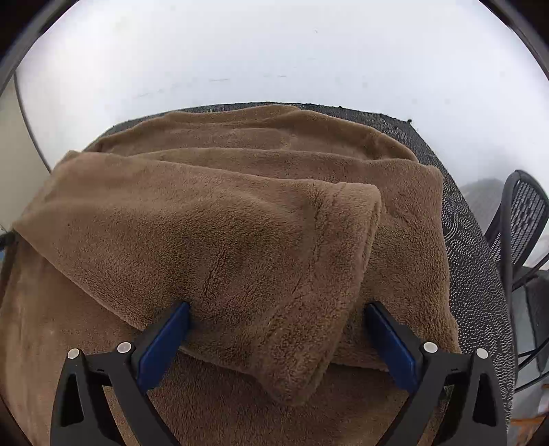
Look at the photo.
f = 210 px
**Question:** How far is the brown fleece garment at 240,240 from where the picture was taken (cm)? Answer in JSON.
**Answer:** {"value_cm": 10.3}

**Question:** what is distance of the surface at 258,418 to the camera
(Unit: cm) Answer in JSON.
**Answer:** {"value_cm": 7.9}

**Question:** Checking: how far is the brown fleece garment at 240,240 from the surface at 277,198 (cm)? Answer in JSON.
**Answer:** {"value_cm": 3.1}

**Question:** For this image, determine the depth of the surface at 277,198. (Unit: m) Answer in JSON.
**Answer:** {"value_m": 0.114}

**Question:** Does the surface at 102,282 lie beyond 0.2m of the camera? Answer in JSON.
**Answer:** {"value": false}

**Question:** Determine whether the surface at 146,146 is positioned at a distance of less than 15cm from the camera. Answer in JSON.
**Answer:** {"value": false}

